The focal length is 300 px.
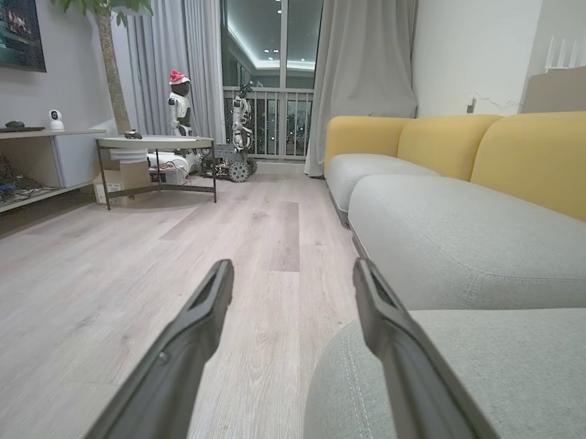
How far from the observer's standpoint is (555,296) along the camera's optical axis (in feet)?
1.80

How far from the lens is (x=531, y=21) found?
5.354 ft

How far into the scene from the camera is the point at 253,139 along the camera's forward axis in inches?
141.49

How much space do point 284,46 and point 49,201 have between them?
9.630ft

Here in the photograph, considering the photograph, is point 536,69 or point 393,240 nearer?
point 393,240

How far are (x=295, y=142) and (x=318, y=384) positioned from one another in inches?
145.81

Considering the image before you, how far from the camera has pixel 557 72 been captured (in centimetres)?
146.0

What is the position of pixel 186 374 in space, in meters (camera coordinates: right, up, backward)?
(-0.027, -0.040, -0.078)

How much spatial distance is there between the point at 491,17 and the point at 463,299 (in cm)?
230.5

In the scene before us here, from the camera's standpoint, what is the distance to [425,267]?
0.70 metres

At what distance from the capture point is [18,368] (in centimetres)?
73.0

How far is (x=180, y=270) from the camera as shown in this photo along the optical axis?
4.139 ft

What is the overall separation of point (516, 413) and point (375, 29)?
3782 millimetres

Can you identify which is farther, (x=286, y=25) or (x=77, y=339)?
(x=286, y=25)

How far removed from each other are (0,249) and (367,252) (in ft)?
5.58

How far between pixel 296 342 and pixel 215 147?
2.75m

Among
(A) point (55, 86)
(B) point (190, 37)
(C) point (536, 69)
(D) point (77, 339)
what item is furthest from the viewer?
(B) point (190, 37)

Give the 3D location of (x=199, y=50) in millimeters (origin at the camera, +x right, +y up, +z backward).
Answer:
(-1033, 1867, -3342)

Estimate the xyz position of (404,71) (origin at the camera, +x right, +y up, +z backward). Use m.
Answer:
(1.187, 1.583, -3.251)

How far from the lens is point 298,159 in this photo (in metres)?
3.92

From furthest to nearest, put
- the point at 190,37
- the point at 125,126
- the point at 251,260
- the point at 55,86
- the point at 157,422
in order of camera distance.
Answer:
the point at 190,37, the point at 125,126, the point at 55,86, the point at 251,260, the point at 157,422

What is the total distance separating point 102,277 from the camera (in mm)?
1182

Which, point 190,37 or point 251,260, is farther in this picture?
point 190,37
